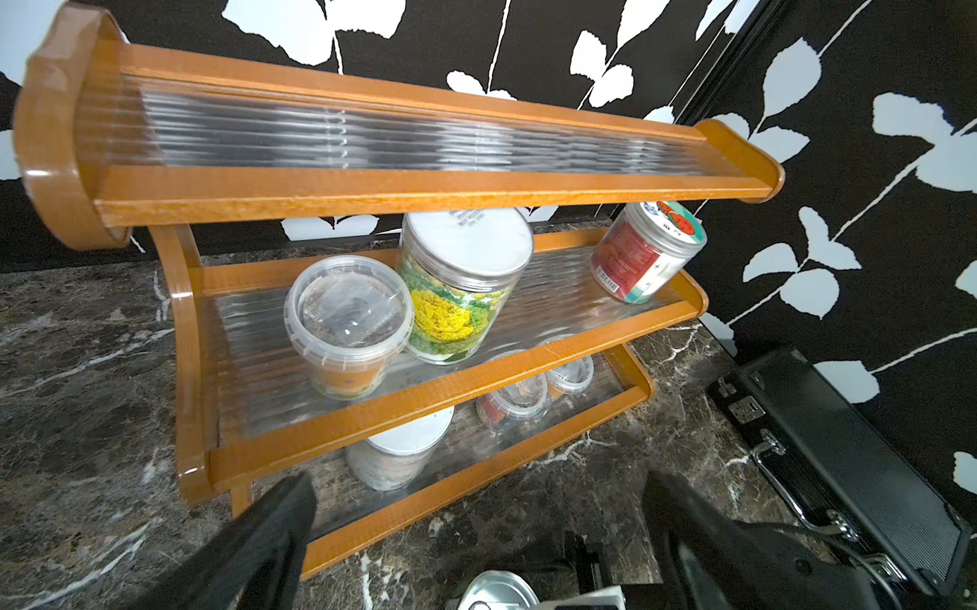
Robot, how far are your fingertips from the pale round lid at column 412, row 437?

178 millimeters

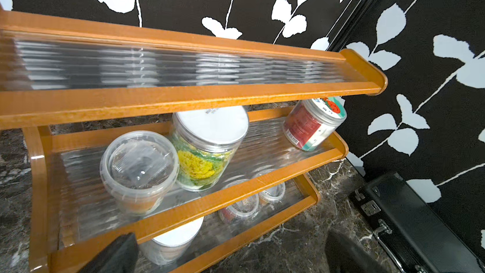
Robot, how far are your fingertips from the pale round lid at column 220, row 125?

123 millimeters

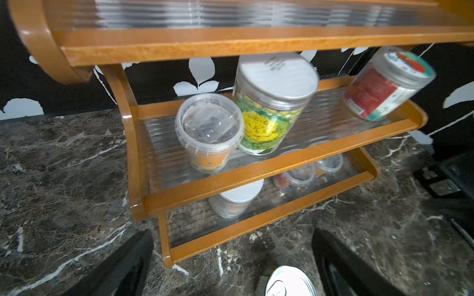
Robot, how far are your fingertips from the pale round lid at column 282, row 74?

141 millimeters

